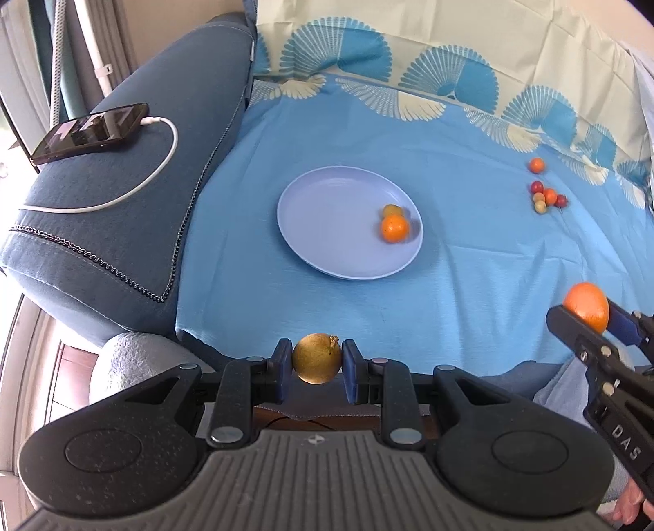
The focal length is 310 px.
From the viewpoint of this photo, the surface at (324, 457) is 5.2 cm away.
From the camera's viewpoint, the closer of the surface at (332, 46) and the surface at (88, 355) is the surface at (332, 46).
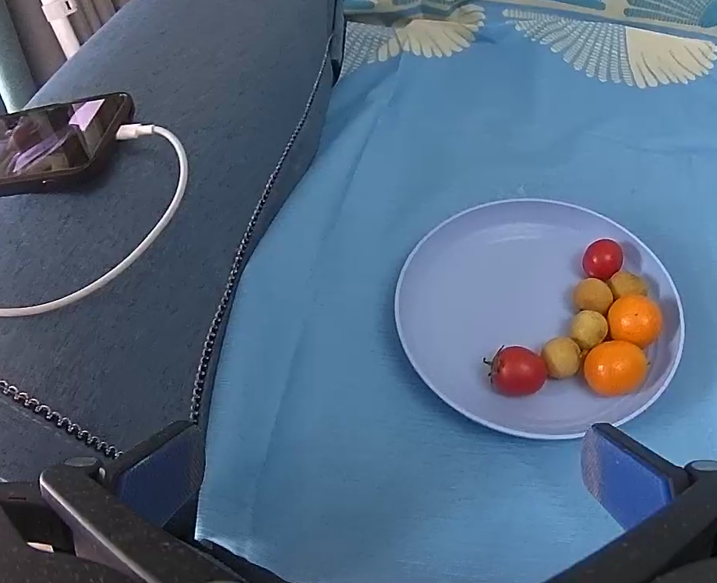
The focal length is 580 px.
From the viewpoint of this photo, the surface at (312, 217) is 45.3 cm away.
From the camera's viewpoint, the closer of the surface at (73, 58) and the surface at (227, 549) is the surface at (227, 549).
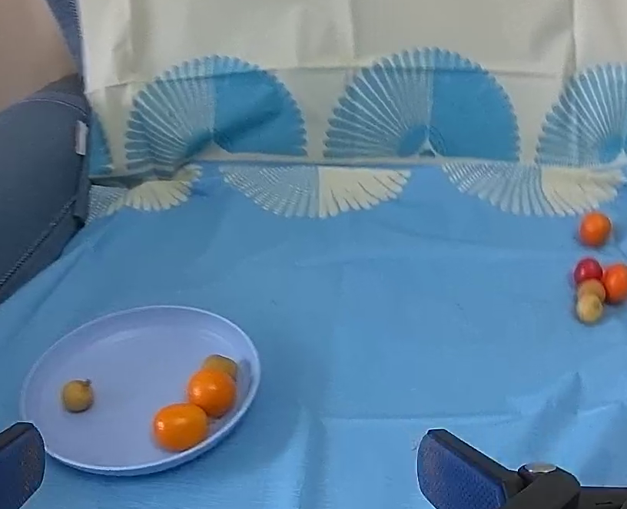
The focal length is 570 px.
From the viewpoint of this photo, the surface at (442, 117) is 76.1 cm away.
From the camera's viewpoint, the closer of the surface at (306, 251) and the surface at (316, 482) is the surface at (316, 482).
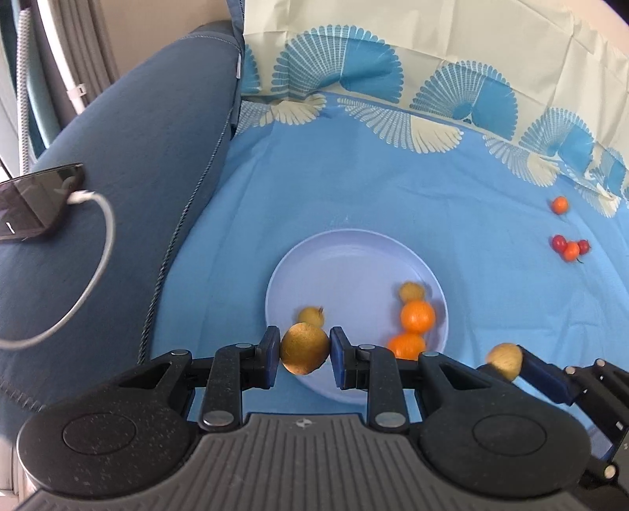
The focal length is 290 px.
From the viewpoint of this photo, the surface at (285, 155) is 43.8 cm away.
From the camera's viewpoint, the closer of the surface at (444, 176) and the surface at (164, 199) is the surface at (164, 199).
